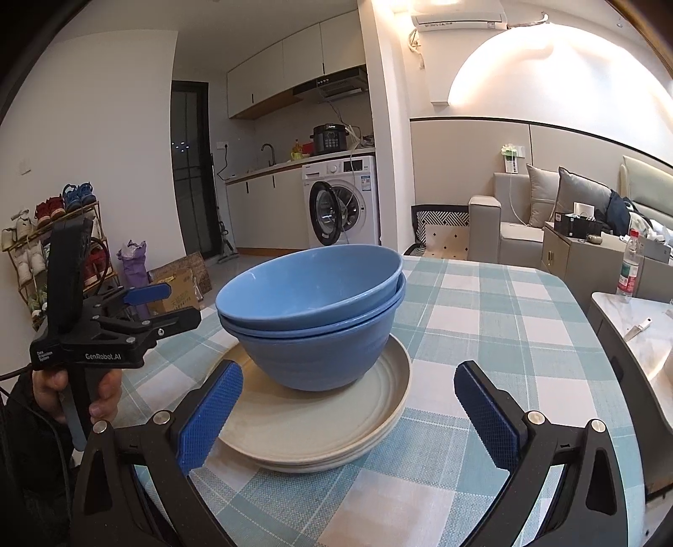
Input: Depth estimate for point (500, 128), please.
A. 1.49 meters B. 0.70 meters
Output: A.
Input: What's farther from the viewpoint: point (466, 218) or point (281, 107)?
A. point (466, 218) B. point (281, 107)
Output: B.
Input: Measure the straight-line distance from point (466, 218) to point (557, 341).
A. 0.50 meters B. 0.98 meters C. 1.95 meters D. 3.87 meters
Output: C.
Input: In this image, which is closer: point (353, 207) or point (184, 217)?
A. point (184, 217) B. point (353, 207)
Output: B.
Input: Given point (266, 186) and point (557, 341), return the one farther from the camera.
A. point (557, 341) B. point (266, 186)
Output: B.
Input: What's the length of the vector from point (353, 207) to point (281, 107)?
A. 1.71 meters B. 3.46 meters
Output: A.
